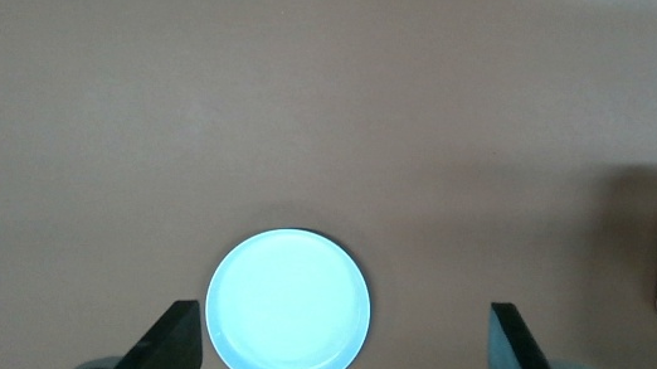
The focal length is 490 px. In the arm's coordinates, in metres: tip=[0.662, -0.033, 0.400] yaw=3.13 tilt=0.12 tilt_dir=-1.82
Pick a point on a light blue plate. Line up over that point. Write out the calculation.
Light blue plate: pixel (288, 306)
Going straight down, the gripper lands at: (358, 209)
Error right in the picture ~ -0.083 m
Error up in the picture ~ -0.112 m
Picture right, in the arm's axes = (cos(yaw), sin(yaw)) = (cos(3.13), sin(3.13)) = (-1.000, 0.012)
Picture up, in the arm's axes = (-sin(yaw), cos(yaw)) = (-0.012, -1.000)
Move = error right * picture right + error up * picture up = -0.083 * (-1.000, 0.012) + (-0.112) * (-0.012, -1.000) = (0.084, 0.111) m
Goal = tip + move = (0.662, -0.033) + (0.084, 0.111) = (0.746, 0.078) m
Distance to move = sqrt(0.084**2 + 0.111**2) = 0.139 m
Lined up before moving (within 0.02 m)? 0.139 >= 0.02, so no
